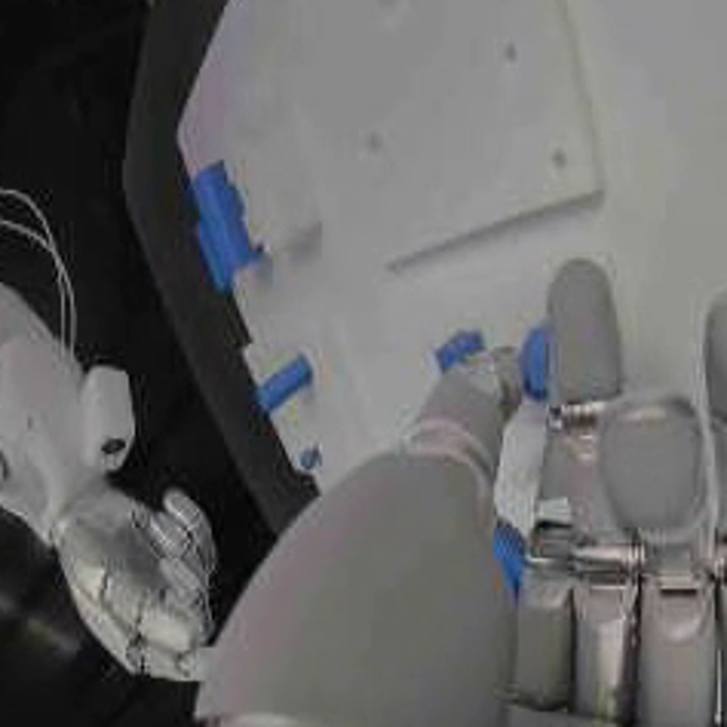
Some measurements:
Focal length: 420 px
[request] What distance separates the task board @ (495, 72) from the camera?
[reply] 118 millimetres
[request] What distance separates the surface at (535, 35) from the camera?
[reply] 104 millimetres
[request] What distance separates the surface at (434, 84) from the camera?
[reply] 138 millimetres
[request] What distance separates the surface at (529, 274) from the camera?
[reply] 140 millimetres
